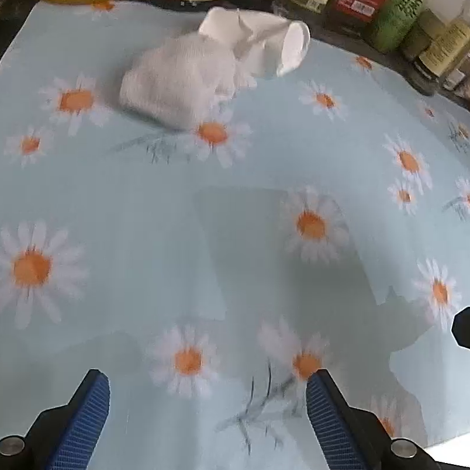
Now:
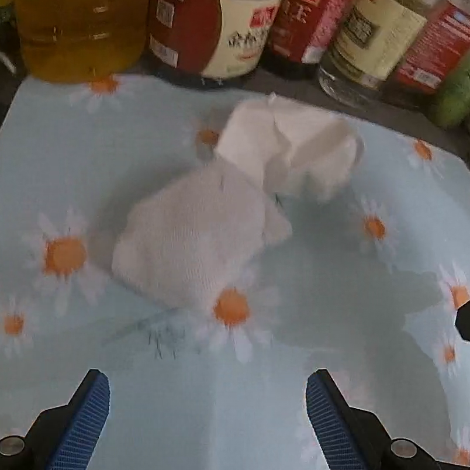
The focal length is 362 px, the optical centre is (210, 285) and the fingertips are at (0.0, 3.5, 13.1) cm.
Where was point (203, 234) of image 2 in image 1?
[193, 62]
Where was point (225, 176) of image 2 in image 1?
[206, 37]
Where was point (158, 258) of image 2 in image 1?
[157, 80]
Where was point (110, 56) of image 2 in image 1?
out of view
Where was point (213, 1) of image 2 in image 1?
out of view
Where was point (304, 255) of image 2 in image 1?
[269, 107]
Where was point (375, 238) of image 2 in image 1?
[326, 107]
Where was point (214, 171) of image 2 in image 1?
[197, 35]
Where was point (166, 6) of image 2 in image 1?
out of view
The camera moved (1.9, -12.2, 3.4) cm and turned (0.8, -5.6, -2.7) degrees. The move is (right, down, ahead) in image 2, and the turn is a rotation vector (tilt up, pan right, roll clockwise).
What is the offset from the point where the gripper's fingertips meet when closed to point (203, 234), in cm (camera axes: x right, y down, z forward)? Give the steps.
Match in image 1: (193, 62)
Lens distortion: too large to triangulate
Depth ≈ 17.6 cm
Right of the camera = (x - centre x) · depth / focal length = (203 - 210) · 17.6 / 362 = -0.3 cm
Down from the camera = (y - centre y) · depth / focal length = (234 - 285) · 17.6 / 362 = -2.5 cm
Offset = (right, down, depth) - fingertips = (-0.3, -2.5, 17.6) - (0.0, 3.5, 13.1) = (-0.3, -6.0, 4.5) cm
Would closing now pinch that exact spot? no
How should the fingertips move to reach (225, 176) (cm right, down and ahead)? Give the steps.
Match in image 1: (206, 37)
Lens distortion: too large to triangulate
Depth ≈ 19.2 cm
Right of the camera ≈ 0.8 cm
Down from the camera ≈ -6.0 cm
Offset = (right, down, depth) - fingertips = (0.8, -6.0, 19.2) - (0.0, 3.5, 13.1) = (0.8, -9.5, 6.1) cm
Would closing now pinch that exact spot? no
